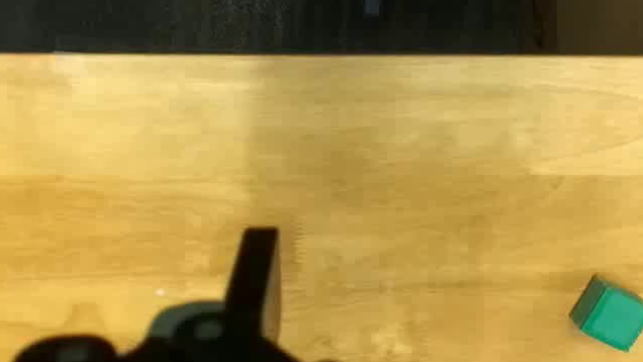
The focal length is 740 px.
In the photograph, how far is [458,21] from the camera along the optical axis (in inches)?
51.58

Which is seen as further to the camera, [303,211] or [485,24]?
[485,24]

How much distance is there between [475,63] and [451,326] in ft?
0.541

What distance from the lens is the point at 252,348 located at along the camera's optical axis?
11.0cm

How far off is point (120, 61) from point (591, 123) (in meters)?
0.283

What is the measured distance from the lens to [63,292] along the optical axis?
47.1 cm

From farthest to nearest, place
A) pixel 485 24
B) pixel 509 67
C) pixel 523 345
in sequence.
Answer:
pixel 485 24 > pixel 523 345 > pixel 509 67

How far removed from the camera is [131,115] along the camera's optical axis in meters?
0.449

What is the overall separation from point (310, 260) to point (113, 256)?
0.123 m

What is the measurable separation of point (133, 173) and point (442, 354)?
0.224 m

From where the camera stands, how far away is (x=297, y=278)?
1.522ft

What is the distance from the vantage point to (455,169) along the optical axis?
1.472 feet

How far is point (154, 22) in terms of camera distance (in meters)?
1.317

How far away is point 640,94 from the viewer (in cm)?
43.8

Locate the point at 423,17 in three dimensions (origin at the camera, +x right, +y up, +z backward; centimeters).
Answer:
(18.0, 28.8, -131.0)

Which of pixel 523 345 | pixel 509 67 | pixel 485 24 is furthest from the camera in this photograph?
pixel 485 24

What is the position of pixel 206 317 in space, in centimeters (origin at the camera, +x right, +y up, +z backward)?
(-1.8, -2.1, -11.5)

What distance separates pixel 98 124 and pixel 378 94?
16.9 cm

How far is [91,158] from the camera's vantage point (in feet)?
1.493

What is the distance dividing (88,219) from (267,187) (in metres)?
0.112

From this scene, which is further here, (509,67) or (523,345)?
(523,345)

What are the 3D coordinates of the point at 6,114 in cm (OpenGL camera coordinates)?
(-18.8, 3.9, -45.3)

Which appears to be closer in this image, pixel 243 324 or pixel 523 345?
pixel 243 324
